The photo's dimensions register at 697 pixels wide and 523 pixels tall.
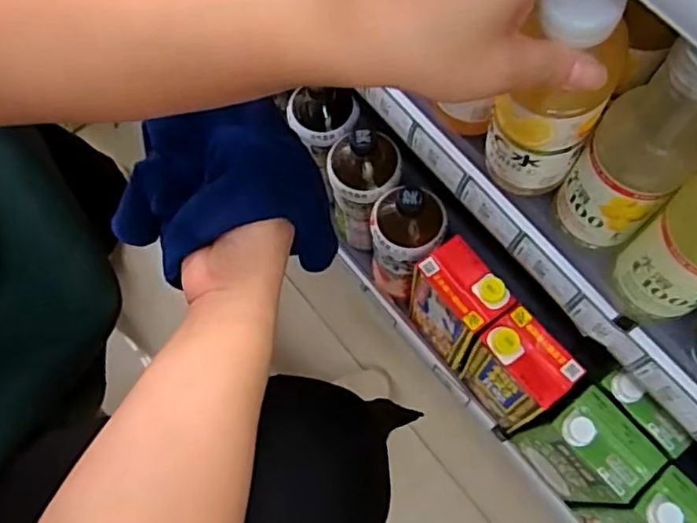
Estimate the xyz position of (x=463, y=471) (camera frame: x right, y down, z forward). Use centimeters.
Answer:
(15.7, 28.6, 83.1)

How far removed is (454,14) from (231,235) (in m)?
0.172

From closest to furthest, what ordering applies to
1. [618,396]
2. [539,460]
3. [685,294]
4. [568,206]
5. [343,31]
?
[343,31], [685,294], [568,206], [618,396], [539,460]

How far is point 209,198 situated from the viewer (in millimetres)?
358

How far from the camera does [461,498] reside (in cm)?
83.4

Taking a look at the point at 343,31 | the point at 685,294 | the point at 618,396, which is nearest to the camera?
the point at 343,31

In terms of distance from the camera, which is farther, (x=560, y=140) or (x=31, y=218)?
(x=31, y=218)

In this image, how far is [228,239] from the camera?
35.4cm

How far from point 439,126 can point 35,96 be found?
312mm

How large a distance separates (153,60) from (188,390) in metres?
0.163

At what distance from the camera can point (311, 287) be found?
3.093 feet

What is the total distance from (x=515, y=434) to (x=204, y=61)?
601mm

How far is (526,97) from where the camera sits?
1.093 ft

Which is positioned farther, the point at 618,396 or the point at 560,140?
the point at 618,396

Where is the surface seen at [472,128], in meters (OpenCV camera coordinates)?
(0.098, -0.105, 0.482)

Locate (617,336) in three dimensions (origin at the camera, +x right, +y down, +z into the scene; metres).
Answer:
(0.201, 0.056, 0.449)

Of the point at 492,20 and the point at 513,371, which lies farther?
the point at 513,371

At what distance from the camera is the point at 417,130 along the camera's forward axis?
0.516m

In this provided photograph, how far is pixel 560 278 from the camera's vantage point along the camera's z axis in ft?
1.533

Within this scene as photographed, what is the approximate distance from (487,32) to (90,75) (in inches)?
6.52

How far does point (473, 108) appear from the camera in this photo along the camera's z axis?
0.460 meters

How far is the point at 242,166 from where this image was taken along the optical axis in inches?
14.08

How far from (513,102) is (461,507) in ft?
2.135
